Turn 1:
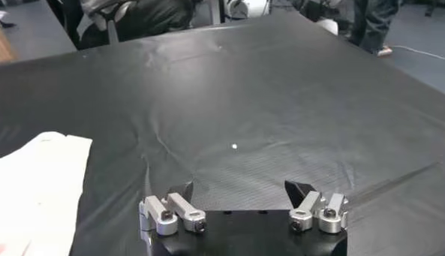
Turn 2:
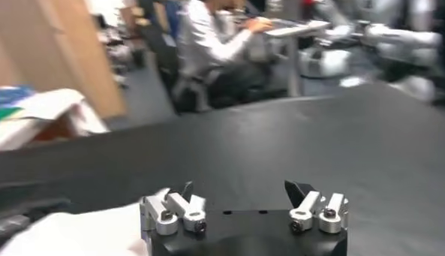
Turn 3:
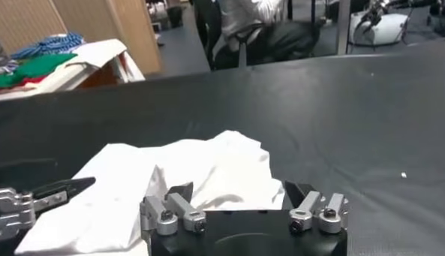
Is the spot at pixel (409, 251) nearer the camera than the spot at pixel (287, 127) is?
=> Yes
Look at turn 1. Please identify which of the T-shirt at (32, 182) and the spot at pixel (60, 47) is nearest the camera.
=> The T-shirt at (32, 182)
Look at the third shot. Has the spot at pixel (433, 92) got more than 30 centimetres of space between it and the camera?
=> Yes
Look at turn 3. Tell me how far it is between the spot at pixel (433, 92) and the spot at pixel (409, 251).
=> ~31.5 centimetres
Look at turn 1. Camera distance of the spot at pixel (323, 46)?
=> ~47.9 centimetres
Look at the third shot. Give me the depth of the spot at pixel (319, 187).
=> ~31.4 centimetres
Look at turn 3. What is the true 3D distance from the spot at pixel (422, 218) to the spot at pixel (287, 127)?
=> ~21.9 centimetres
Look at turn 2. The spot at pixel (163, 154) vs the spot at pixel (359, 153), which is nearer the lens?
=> The spot at pixel (359, 153)
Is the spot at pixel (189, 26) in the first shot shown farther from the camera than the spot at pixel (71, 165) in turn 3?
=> Yes
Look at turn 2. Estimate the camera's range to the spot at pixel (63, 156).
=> ~70.8 centimetres
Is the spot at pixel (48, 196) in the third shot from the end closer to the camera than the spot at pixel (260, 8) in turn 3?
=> Yes
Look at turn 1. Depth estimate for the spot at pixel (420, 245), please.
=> ~21.6 centimetres
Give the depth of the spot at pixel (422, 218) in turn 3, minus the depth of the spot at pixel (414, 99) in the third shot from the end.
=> -9.8 centimetres
